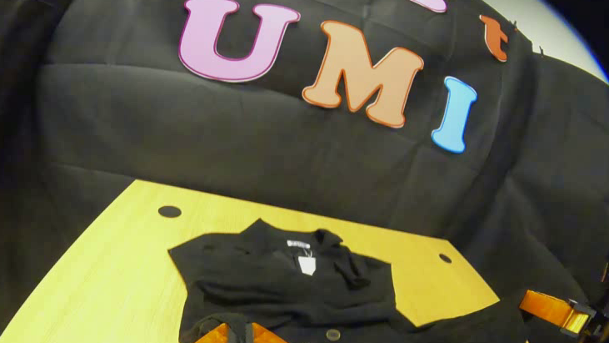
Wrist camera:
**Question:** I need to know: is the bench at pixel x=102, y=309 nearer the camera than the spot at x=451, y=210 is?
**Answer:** yes

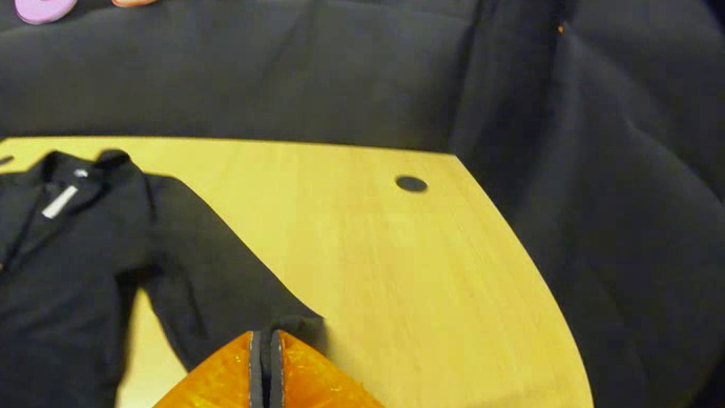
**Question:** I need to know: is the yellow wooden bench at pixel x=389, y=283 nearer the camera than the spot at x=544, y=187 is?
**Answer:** yes

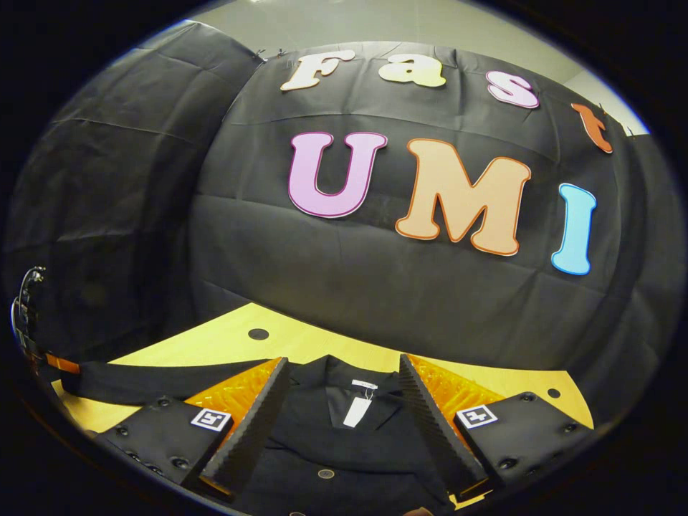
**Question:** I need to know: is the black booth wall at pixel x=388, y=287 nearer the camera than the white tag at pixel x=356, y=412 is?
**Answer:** no

